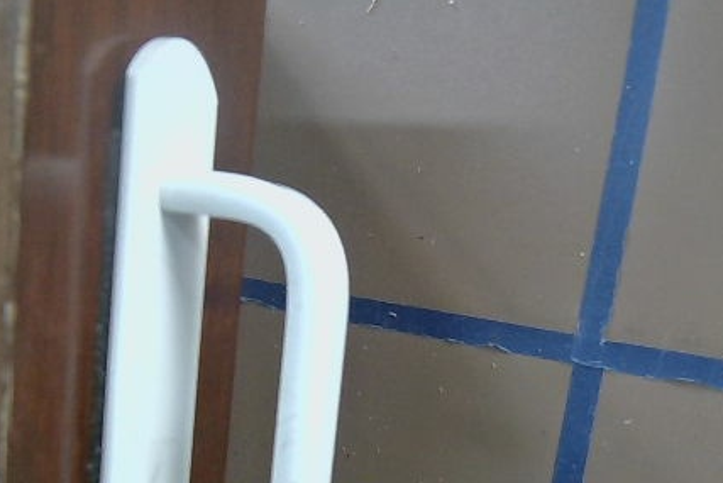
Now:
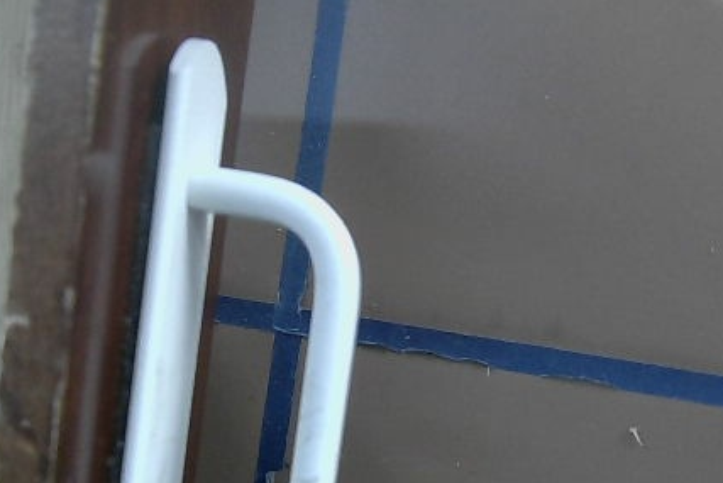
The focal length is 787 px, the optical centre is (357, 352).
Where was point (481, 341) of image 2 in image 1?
out of view
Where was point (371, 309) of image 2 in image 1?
[687, 342]
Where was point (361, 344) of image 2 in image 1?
[672, 380]
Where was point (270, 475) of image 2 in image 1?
out of view
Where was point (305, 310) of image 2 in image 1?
[609, 342]
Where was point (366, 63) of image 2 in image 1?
[690, 69]
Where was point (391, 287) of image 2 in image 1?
[713, 318]
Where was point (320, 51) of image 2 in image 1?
[635, 57]
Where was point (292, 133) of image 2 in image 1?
[599, 148]
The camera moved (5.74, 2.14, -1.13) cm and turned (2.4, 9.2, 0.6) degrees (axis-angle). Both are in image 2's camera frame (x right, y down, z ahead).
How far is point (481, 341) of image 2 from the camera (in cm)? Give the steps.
Match in image 1: out of view, so can't triangulate
Depth by eye ≈ 26.3 cm
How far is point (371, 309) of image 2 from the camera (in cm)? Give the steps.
Match in image 1: (687, 342)
Lens distortion: small
Corrected for the turn = (687, 342) rotated by (-2.4, -9.2, -0.6) degrees = (547, 372)
Disparity in x = 547 − 371 = 176 px
Pixels from centre = 547 − 357 = 190 px
Depth = (focal length × move right − pixels from centre × move ahead) ÷ disparity = (787 × 5.74 − 190 × (-1.13)) ÷ 176 = (4517.38 − (-214.7)) ÷ 176 = 4732.08 ÷ 176 = 26.9 cm
